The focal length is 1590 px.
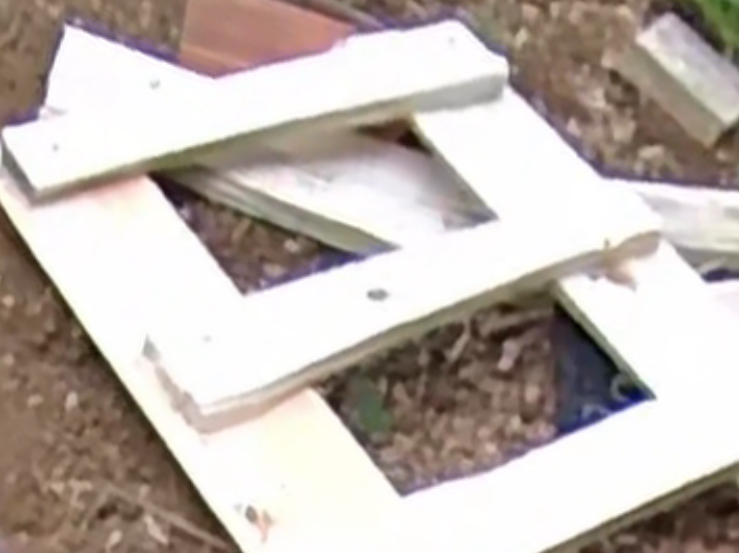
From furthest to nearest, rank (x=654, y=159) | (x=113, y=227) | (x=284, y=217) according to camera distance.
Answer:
1. (x=654, y=159)
2. (x=284, y=217)
3. (x=113, y=227)

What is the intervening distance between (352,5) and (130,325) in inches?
19.62

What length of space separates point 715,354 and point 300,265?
0.860 ft

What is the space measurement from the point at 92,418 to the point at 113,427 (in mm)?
12

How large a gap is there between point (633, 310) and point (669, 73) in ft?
1.473

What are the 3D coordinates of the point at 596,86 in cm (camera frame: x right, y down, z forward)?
(18.6, -15.7, 131.7)

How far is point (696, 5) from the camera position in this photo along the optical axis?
1.449 meters

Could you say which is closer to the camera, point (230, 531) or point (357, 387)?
point (230, 531)

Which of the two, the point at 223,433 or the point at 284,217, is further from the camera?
the point at 284,217

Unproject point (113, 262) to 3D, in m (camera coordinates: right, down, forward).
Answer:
(-0.139, -0.007, 0.857)

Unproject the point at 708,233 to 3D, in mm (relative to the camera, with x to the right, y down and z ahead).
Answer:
(230, -29, 1091)

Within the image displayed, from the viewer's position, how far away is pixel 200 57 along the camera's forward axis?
1059 mm

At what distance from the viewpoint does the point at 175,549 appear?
0.777 m

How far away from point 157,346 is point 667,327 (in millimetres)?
300

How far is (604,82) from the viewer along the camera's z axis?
1317 millimetres

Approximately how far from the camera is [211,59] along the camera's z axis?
106.3 cm

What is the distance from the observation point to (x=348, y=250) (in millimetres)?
1016

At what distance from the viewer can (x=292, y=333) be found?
2.835 feet

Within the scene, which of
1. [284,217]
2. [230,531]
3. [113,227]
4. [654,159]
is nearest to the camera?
[230,531]

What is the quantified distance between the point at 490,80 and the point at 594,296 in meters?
0.199

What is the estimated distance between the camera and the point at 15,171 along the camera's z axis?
2.985 feet

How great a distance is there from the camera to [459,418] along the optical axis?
93.8 cm
